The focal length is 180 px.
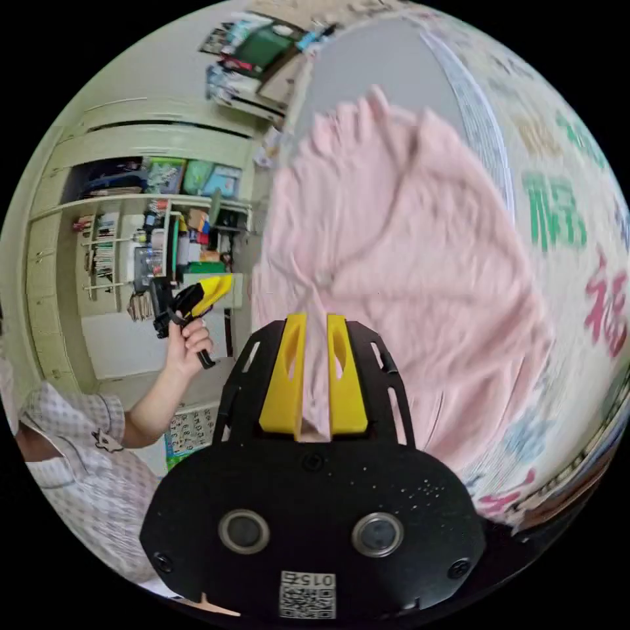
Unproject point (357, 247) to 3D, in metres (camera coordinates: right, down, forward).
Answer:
(0.075, -0.136, 0.326)

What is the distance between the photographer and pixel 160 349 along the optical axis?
2044 millimetres

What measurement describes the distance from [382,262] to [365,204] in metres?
0.12

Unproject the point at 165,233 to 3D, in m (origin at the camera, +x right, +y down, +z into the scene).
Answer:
(-1.603, -0.892, 1.401)

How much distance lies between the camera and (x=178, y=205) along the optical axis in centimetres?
138.2

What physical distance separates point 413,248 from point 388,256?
0.152ft

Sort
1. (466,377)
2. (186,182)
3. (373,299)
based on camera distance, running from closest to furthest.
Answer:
(466,377)
(373,299)
(186,182)

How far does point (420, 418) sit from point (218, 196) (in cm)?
186.8

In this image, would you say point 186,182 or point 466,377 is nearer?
point 466,377

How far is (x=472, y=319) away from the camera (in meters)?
0.20

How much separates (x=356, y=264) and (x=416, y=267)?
0.379ft

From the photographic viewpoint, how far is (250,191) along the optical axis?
70.42 inches

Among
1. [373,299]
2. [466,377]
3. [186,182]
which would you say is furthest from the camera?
[186,182]

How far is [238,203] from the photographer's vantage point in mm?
1688

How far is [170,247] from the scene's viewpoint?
5.043 feet

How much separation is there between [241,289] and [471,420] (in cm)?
236.6

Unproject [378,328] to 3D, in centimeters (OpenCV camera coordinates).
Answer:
(10.8, 1.6, 31.5)

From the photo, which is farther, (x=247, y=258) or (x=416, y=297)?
(x=247, y=258)

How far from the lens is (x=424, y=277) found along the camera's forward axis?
0.25 meters

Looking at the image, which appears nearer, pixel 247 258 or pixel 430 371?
pixel 430 371

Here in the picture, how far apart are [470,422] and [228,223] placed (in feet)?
7.68

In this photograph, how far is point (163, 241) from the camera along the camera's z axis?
1425 mm

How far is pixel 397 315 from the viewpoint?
0.29 metres
